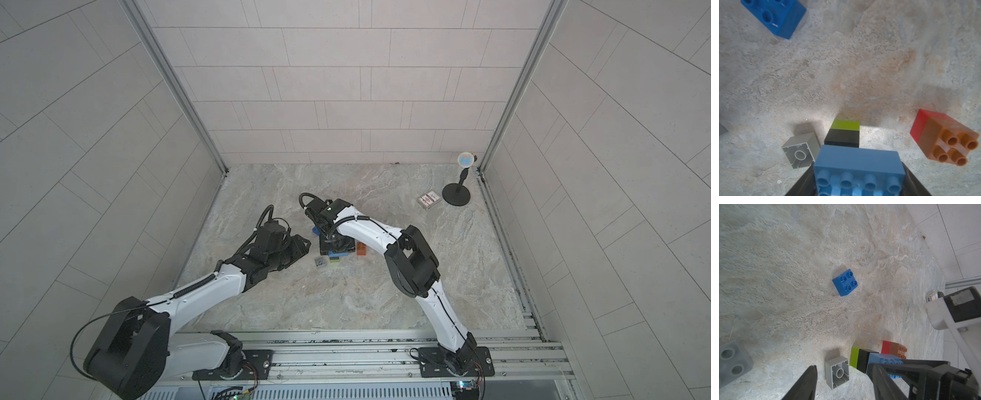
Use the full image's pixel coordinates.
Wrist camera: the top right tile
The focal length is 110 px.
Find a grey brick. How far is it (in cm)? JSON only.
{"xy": [801, 149], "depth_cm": 13.2}
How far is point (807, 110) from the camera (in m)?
0.14
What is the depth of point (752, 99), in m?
0.13
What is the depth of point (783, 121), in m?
0.14
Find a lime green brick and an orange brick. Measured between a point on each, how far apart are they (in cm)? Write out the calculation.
Lime green brick: pixel (846, 124), depth ≈ 12.9 cm
Orange brick: pixel (947, 141), depth ≈ 9.0 cm
Offset in the image plane ≈ 8.6 cm
Depth offset = 12.9 - 9.0 = 3.9 cm
Straight-line distance = √(offset in the image plane² + depth offset²) = √(8.6² + 3.9²) = 9.4 cm
